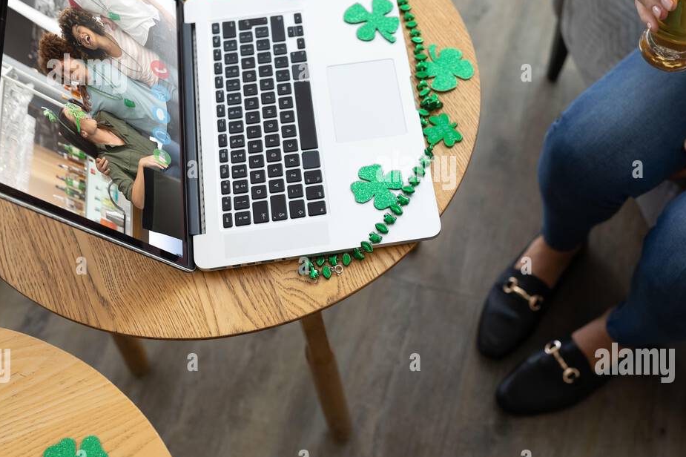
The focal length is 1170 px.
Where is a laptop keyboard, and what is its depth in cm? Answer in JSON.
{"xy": [265, 122], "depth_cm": 126.7}
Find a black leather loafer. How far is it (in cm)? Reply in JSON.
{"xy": [549, 381], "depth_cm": 157.0}
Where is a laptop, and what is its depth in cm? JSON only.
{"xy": [185, 105], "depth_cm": 126.8}
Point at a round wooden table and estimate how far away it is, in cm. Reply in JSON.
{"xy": [172, 288], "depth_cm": 118.9}
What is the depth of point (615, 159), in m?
1.377
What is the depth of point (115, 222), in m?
1.111
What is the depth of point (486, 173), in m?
1.796
